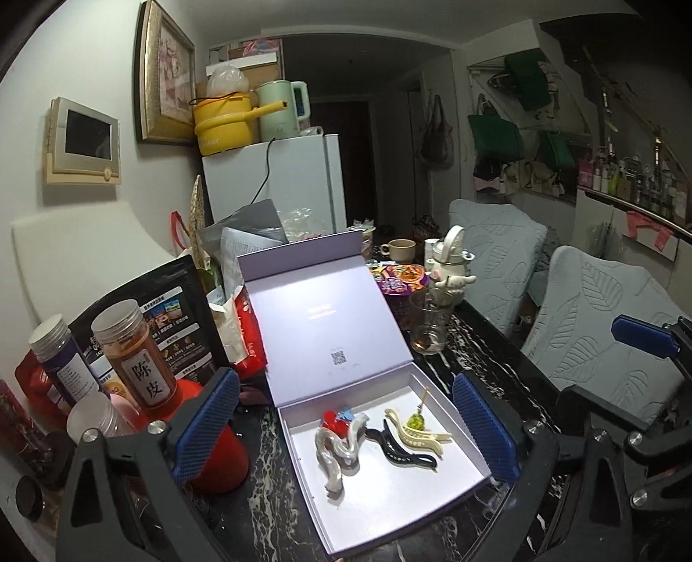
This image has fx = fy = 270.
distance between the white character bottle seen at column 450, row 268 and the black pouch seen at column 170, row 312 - 553 mm
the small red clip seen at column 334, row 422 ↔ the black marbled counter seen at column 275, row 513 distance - 160 mm
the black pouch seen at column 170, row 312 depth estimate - 296 mm
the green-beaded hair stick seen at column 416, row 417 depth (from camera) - 337 mm
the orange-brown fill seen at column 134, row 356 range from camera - 185 mm
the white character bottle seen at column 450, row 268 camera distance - 581 mm
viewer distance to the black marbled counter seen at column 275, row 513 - 237 mm
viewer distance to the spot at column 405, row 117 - 2734 mm
